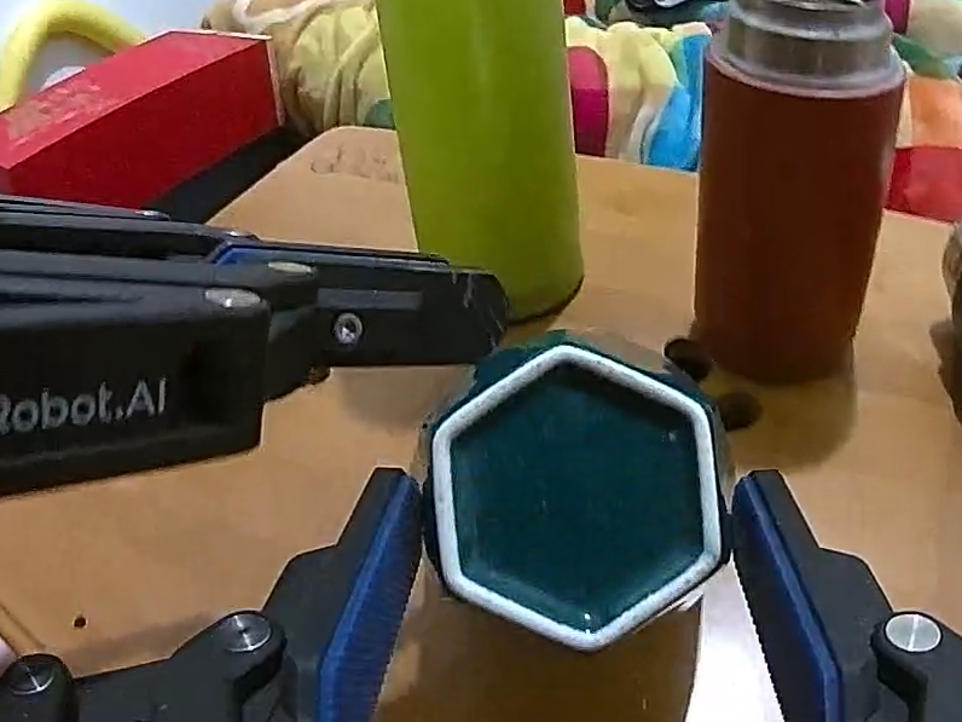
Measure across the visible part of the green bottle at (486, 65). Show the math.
Physical span ≈ 5.8 cm
Edge pixels: (389, 73), (566, 60)
Span in the image = √((566 − 389)² + (73 − 60)²) = 177 px
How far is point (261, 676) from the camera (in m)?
0.068
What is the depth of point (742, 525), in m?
0.105
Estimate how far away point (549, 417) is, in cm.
11.2
